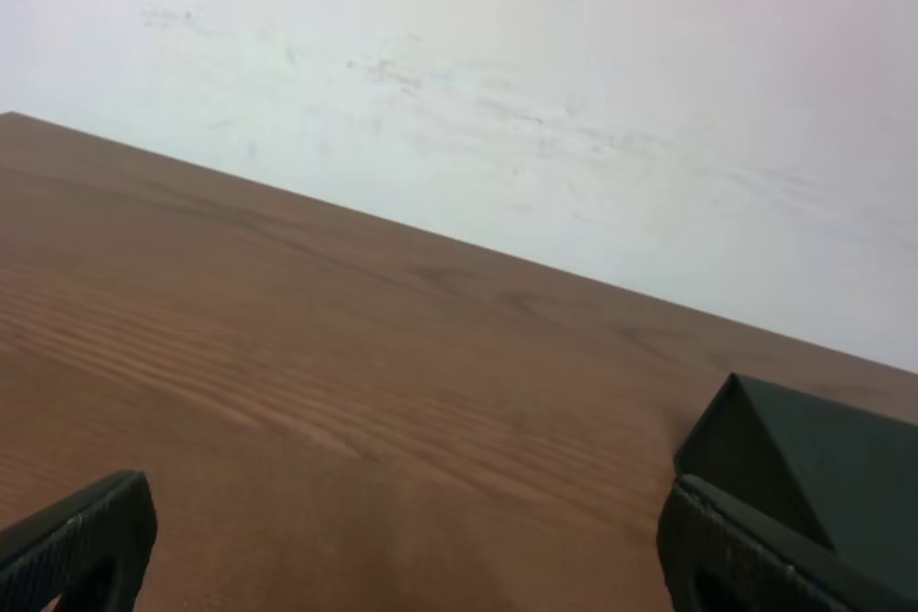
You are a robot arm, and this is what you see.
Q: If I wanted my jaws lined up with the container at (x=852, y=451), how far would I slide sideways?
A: It's 0.248 metres to the right.
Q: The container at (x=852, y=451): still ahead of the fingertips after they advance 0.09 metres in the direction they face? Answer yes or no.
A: Yes
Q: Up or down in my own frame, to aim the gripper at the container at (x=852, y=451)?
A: Move down.
